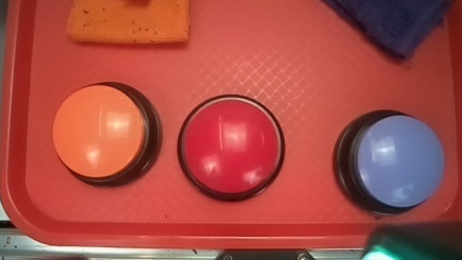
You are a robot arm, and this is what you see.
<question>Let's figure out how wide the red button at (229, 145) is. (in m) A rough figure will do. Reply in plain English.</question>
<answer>The physical width of the red button at (229, 145) comes out to 0.08 m.</answer>
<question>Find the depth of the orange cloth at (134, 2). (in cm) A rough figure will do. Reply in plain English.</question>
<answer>The distance between the lens and the orange cloth at (134, 2) is 29 cm.</answer>
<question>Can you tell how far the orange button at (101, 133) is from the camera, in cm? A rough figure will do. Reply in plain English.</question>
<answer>In this image, the depth of the orange button at (101, 133) is roughly 25 cm.</answer>
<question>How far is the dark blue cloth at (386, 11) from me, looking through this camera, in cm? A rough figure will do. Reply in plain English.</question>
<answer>The estimated depth of the dark blue cloth at (386, 11) from the camera is 28 cm.</answer>
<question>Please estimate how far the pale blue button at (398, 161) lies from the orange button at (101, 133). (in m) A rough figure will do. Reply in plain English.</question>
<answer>The real-world distance between the pale blue button at (398, 161) and the orange button at (101, 133) is approximately 0.22 m.</answer>
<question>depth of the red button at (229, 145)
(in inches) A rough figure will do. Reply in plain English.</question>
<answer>The red button at (229, 145) appears at a camera distance of 10 in.</answer>
